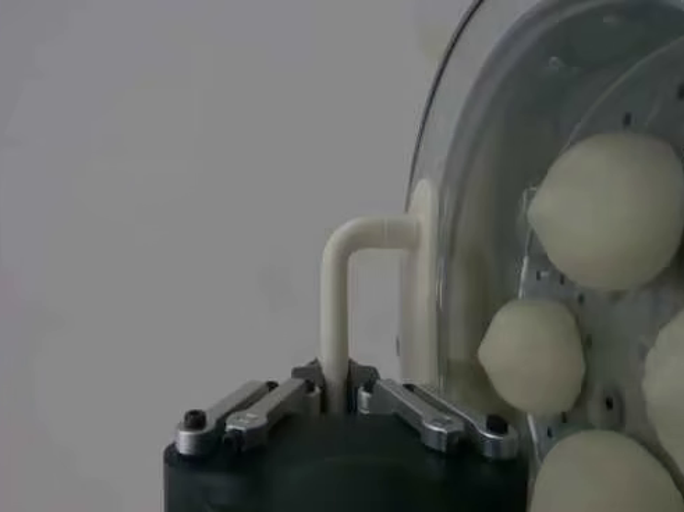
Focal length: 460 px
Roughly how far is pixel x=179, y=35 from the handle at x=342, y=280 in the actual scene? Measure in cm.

46.7 cm

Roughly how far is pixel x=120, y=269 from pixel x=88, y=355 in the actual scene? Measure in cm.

10.2 cm

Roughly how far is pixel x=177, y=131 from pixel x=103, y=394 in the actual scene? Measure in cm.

31.3 cm

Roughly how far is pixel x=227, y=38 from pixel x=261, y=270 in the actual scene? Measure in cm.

28.7 cm

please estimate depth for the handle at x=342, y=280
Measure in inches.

9.1 in

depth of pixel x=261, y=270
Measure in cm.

52.6 cm

